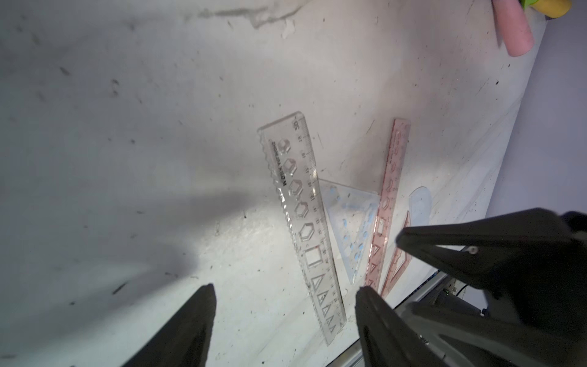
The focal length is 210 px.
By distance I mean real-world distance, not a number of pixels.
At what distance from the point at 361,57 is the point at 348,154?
2.46 inches

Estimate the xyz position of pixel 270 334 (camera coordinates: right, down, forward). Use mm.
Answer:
(-14, 106, 152)

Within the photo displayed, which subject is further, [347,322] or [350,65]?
[347,322]

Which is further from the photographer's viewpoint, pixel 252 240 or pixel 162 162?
pixel 252 240

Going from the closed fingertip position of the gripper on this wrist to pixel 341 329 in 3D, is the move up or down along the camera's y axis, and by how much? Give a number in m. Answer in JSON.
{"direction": "down", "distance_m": 0.095}

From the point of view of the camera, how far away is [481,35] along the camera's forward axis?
25.8cm

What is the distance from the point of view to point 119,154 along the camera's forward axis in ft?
0.256

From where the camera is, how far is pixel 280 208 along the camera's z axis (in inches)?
5.11

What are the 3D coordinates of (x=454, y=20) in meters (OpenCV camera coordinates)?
(0.167, -0.152, 0.207)

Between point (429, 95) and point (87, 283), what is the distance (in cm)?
28.7

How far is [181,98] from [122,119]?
22 mm

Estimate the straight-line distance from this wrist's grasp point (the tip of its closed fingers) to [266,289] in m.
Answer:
0.050

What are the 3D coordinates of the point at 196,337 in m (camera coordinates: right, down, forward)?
(-0.035, 0.055, 0.078)

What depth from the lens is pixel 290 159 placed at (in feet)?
0.411

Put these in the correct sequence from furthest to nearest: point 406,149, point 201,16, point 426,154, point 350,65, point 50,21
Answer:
1. point 426,154
2. point 406,149
3. point 350,65
4. point 201,16
5. point 50,21

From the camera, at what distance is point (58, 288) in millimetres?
76

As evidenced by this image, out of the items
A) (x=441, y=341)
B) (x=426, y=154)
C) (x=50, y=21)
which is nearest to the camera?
(x=50, y=21)

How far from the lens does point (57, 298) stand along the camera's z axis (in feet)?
0.253

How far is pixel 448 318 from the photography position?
9.8 cm

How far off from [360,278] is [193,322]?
0.605 feet

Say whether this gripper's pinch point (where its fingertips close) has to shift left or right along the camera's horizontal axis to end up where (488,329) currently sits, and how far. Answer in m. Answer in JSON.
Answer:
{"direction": "right", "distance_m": 0.089}

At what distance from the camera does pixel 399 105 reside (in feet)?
0.599

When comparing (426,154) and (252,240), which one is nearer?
(252,240)

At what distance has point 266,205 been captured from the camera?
0.123 meters

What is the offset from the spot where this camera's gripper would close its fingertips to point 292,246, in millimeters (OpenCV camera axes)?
(2, -8, 49)

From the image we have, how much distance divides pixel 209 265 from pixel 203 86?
0.084m

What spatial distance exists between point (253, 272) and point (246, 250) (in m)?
0.017
